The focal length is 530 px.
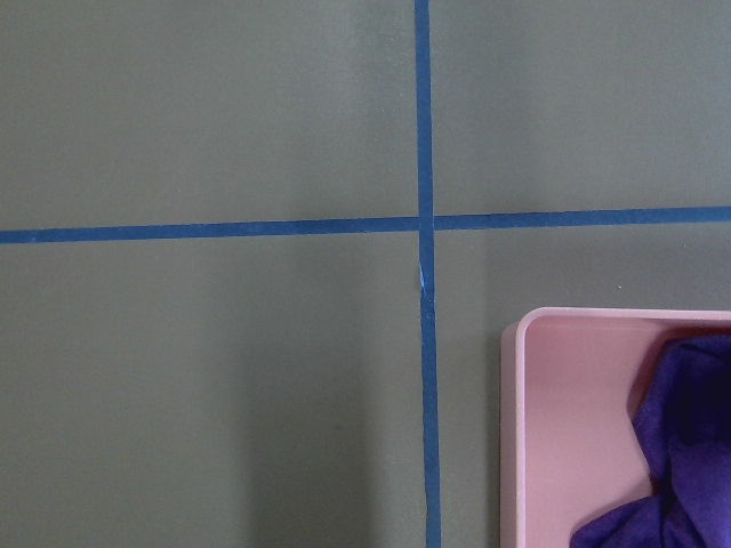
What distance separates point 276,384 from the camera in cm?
37.0

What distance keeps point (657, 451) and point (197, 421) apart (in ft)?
1.00

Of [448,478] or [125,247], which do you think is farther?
[125,247]

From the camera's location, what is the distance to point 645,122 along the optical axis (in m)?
0.36

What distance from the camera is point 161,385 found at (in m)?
0.38

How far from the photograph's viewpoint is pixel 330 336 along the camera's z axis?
1.212 ft

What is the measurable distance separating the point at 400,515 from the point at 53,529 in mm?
249

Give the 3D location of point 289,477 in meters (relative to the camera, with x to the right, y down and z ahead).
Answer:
(-0.054, 0.142, 0.365)

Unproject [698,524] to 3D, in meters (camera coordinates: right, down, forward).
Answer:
(0.174, 0.133, 0.276)

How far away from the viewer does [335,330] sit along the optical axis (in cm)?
37.0

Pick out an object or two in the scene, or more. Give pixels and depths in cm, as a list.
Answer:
- purple cloth (684, 457): 29.8 cm
- pink bin (548, 434): 34.9 cm

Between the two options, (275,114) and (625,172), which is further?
(275,114)

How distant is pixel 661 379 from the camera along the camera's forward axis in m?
0.33

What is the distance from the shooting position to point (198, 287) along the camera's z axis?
0.38 m

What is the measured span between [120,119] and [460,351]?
30.2 centimetres

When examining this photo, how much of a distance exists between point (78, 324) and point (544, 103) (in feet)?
1.21

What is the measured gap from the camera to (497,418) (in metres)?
0.36
